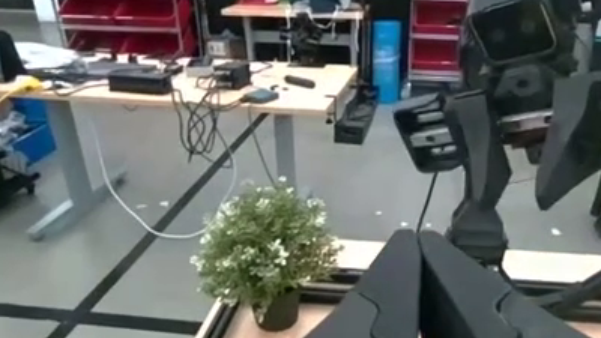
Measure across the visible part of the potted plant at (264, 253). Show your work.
Actual size ≈ 16.4 cm
Opposite edges: (234, 302), (299, 197)
Size in pixels = √((299 - 234)² + (302 - 197)²) = 123 px
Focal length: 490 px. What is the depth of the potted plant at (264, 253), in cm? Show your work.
Depth = focal length × actual size / size in pixels = 490 × 16.4 / 123 = 65.3 cm
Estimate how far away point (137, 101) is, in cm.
200.5
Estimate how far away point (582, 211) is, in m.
2.876
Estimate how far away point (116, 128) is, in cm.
379.4
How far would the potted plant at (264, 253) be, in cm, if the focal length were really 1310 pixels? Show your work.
Depth = focal length × actual size / size in pixels = 1310 × 16.4 / 123 = 174.7 cm
